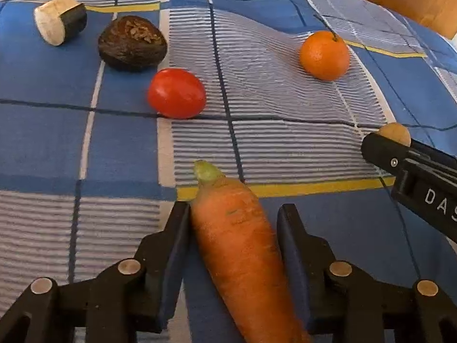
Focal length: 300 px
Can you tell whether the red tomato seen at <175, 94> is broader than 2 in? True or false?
false
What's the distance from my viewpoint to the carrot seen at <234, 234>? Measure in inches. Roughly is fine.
about 4 in
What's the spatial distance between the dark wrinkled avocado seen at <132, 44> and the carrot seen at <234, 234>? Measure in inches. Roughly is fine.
about 5 in
